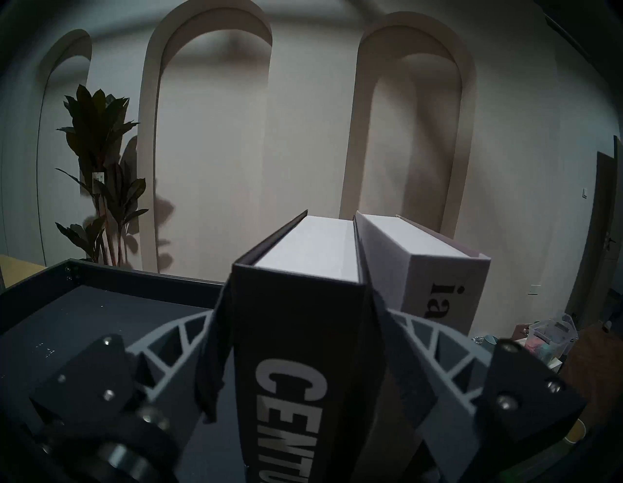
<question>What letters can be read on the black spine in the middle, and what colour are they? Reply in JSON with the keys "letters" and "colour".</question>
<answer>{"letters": "CENTU", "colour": "white"}</answer>
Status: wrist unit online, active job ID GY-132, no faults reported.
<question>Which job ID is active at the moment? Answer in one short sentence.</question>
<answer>The active job ID is GY-132.</answer>
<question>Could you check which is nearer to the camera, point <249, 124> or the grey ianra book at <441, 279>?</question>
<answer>the grey ianra book at <441, 279></answer>
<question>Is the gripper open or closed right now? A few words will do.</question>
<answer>closed around an object</answer>
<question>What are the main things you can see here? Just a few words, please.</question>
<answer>two books, plant, dark tray, arched wall, gripper</answer>
